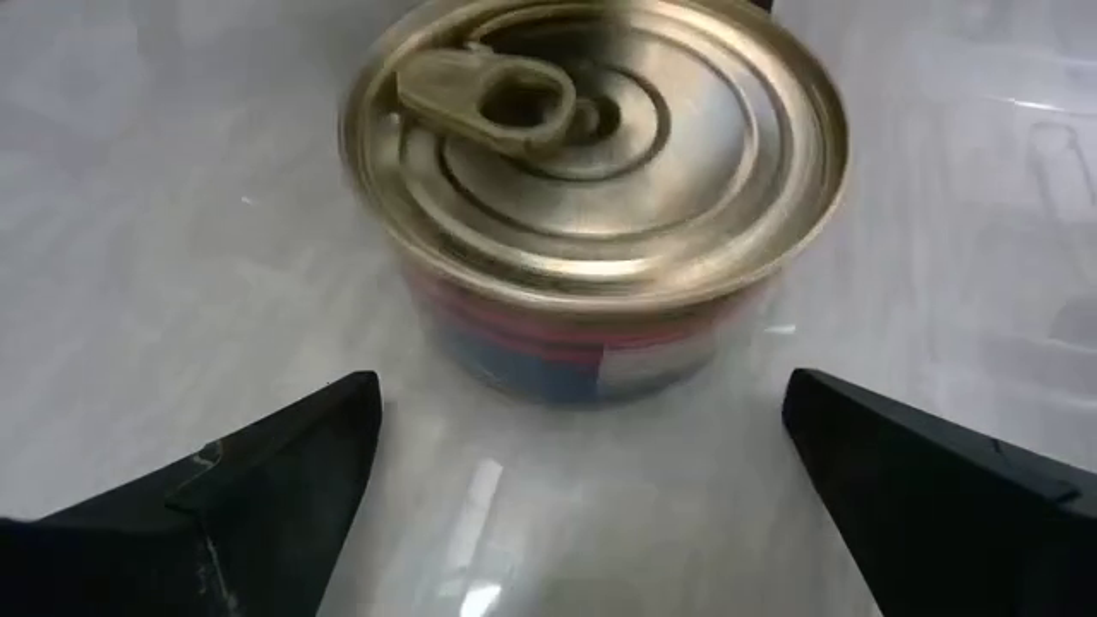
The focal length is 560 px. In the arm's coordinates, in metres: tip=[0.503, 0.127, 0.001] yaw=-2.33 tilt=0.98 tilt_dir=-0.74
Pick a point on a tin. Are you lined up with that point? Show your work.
Tin: pixel (590, 189)
Where the gripper would land, going straight down: (603, 404)
Gap right in the image ≈ -0.004 m
Gap up in the image ≈ 0.017 m
Image right, in the arm's axes = (cos(yaw), sin(yaw)) = (cos(-2.33), sin(-2.33)) = (-0.688, -0.725)
Image up, in the arm's axes = (-sin(yaw), cos(yaw)) = (0.725, -0.688)
Move = gap right × image right + gap up × image up = -0.004 × (-0.688, -0.725) + 0.017 × (0.725, -0.688) = (0.015, -0.009) m
Target = tip + move = (0.503, 0.127) + (0.015, -0.009) = (0.518, 0.118) m
Distance to move = √(0.015² + (-0.009)²) = 0.017 m
Lined up (within 0.02 m)? 0.017 < 0.02, so yes
